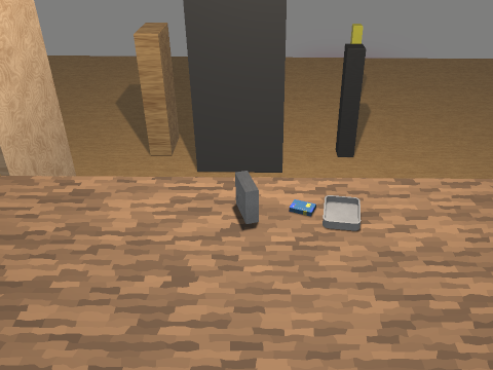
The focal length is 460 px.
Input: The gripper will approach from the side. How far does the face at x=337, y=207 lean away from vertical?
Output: 88 degrees
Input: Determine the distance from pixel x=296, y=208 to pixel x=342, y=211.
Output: 11 cm
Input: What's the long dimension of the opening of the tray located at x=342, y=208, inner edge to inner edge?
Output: 10 cm
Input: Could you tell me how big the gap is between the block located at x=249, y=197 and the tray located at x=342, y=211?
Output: 15 cm
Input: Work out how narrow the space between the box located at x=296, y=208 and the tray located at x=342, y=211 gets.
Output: 2 cm
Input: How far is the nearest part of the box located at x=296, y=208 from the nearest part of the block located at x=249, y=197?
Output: 8 cm
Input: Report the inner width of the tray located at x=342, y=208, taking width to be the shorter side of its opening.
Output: 8 cm
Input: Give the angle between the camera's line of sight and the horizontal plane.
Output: 31 degrees
